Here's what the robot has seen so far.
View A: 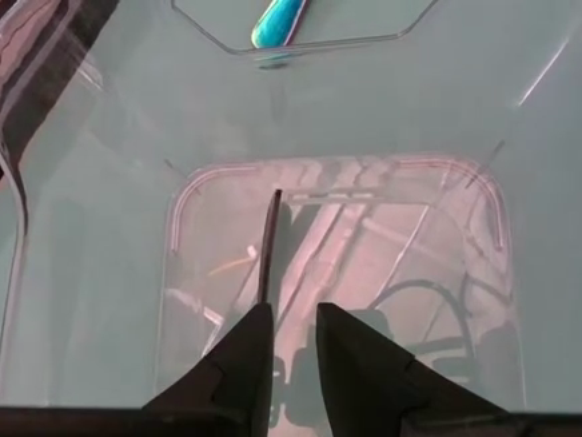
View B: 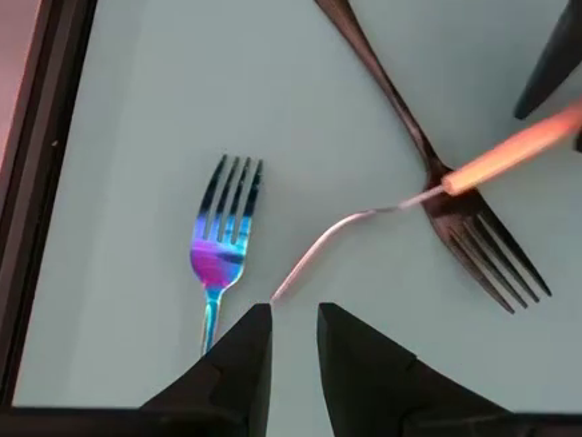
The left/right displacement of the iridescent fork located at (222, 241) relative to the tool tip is 2.3 cm left.
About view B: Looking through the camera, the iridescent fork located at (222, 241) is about 18.5 cm away.
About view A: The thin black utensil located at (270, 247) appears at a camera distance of 19.0 cm.
